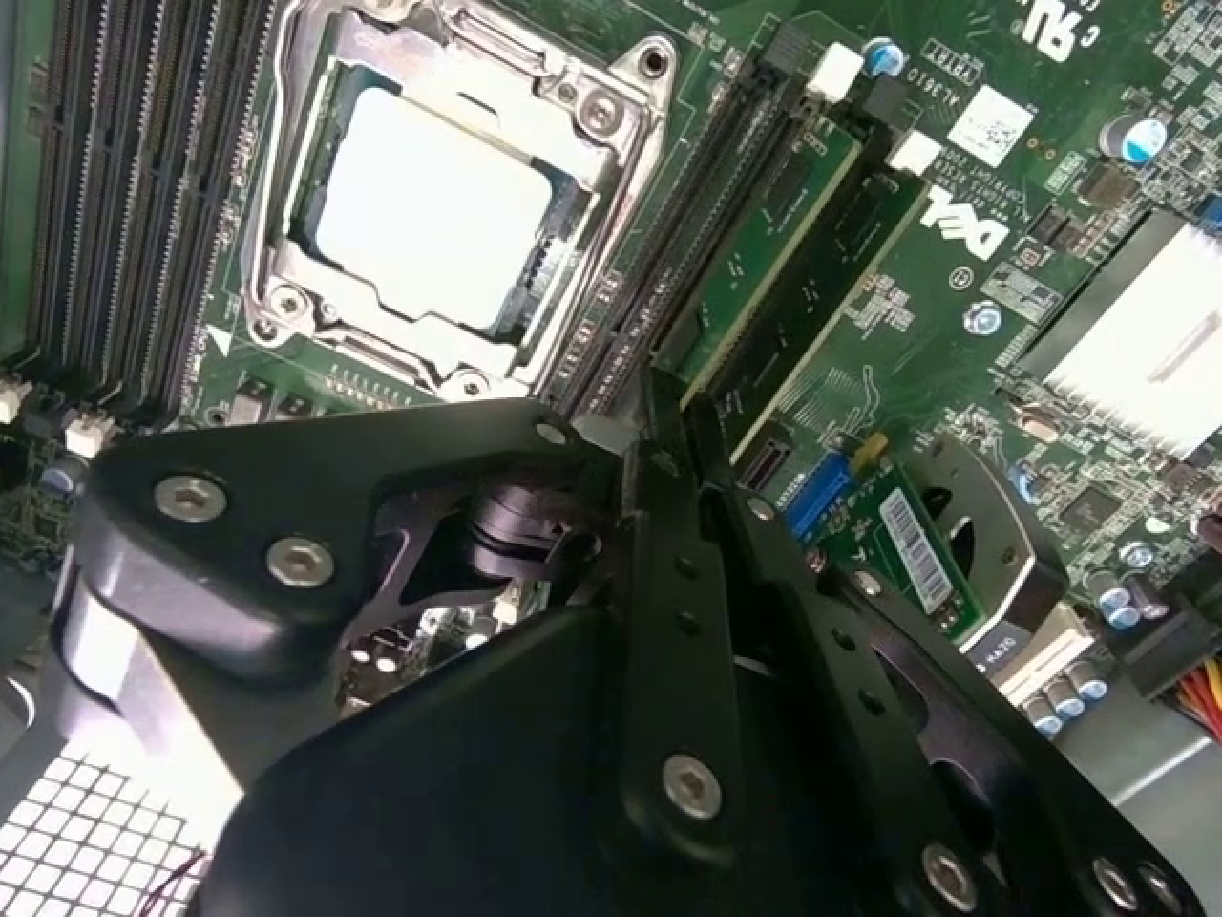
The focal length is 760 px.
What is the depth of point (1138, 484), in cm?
19.4
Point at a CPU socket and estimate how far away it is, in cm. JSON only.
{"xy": [455, 172], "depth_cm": 15.5}
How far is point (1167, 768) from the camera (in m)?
0.208
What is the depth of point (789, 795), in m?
0.075
